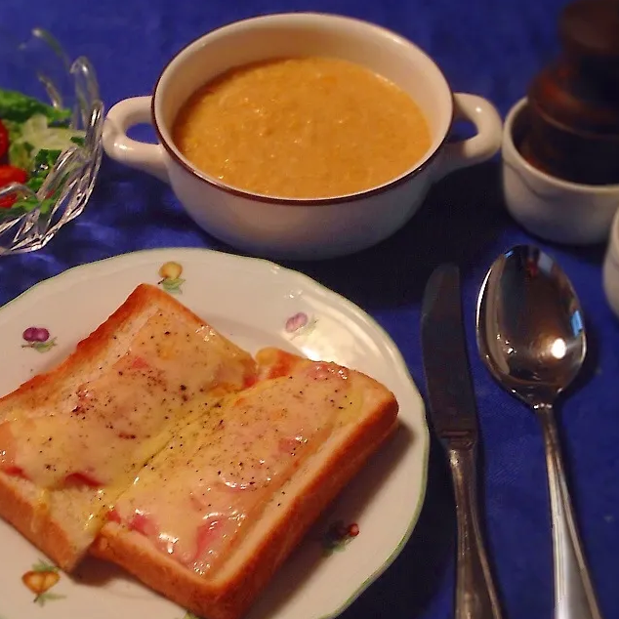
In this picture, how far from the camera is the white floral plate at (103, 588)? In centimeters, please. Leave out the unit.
45.8
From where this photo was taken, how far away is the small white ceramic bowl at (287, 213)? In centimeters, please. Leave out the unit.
51.7
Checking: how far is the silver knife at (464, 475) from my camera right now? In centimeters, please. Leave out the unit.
48.1
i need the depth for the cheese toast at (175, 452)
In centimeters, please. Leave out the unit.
48.2
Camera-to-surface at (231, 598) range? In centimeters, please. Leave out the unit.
43.9
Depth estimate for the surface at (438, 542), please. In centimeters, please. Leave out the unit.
47.7
